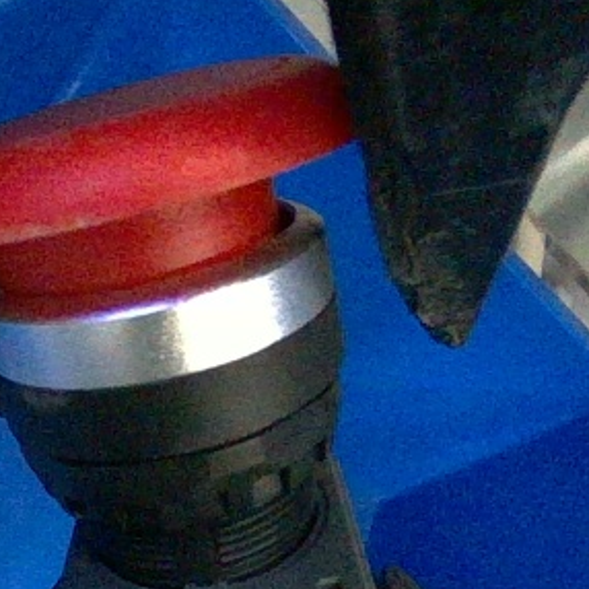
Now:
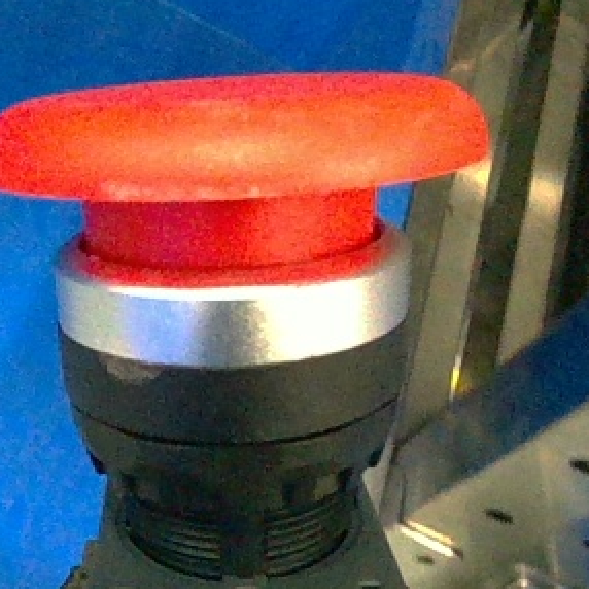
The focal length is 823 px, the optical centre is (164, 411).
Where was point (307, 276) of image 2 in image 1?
moved
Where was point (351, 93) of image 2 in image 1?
moved
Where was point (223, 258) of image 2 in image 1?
moved
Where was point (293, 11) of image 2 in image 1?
hidden
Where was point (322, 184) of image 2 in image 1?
moved
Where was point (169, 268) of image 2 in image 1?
moved
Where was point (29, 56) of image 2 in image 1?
out of view
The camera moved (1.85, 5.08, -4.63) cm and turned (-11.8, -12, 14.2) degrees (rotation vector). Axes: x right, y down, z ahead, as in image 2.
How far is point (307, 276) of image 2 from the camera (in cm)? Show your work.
Match in image 1: it moved, so can't triangulate
Estimated depth: about 6.7 cm
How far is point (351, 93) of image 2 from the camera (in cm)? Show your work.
Match in image 1: it moved, so can't triangulate
Estimated depth: about 6.4 cm
